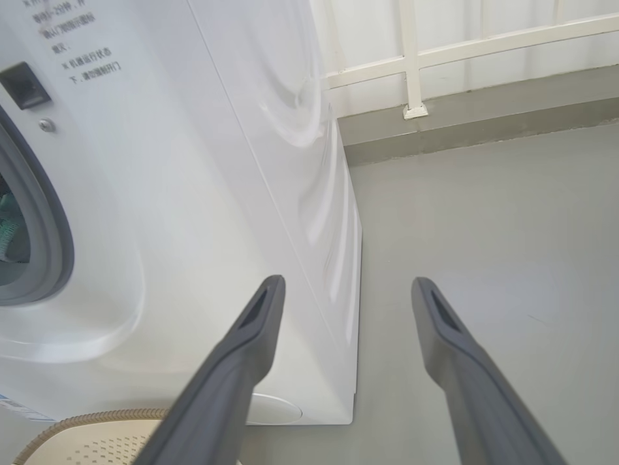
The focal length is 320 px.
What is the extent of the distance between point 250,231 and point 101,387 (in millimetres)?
318

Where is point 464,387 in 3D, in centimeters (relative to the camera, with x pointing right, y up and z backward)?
(3.2, -3.2, -6.4)

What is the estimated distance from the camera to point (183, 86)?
16.5cm

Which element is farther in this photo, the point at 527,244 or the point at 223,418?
the point at 527,244

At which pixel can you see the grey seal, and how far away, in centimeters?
(51, 214), 24.9 centimeters

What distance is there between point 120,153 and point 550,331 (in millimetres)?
552

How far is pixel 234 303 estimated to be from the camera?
0.827 feet

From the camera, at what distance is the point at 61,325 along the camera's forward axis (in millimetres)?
344

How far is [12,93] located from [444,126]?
0.914 m

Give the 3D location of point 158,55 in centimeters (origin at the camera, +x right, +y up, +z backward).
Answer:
(-7.0, 8.2, -15.3)

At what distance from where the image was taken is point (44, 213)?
0.248 metres

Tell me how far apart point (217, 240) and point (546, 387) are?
443mm

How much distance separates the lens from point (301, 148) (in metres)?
0.345

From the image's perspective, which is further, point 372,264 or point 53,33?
point 372,264

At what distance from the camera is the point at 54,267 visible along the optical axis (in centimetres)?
28.7

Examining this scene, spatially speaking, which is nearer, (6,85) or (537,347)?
(6,85)

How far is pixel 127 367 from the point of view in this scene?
34.1 cm

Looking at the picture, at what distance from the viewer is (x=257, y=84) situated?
0.249m
